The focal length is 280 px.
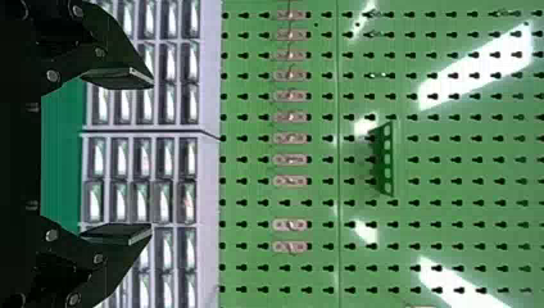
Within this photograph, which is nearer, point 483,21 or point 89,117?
point 89,117

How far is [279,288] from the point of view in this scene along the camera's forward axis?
2.070 feet

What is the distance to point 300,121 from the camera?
650 millimetres

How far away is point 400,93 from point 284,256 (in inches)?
18.42

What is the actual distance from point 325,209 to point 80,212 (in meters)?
0.490

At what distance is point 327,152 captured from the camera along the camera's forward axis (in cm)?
64.6

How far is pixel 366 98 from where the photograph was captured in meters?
0.675

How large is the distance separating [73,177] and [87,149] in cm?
5.5

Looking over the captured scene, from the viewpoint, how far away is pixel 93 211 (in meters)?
0.486

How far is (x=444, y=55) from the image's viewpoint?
651mm

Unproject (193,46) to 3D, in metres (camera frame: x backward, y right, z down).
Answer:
(-0.508, -0.147, -0.202)

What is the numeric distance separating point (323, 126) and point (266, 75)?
188 mm

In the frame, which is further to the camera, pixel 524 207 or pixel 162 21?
pixel 524 207

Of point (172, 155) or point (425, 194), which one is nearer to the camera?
point (172, 155)

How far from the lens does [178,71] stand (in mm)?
506

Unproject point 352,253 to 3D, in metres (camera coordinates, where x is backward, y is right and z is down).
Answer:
(-0.633, 0.181, 0.222)

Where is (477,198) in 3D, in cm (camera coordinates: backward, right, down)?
(-63.3, 47.2, 9.6)

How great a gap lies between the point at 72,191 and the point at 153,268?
0.644 ft

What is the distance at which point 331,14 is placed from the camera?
666mm

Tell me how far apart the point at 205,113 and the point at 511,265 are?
75.5 centimetres

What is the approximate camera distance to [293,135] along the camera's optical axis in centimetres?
64.8
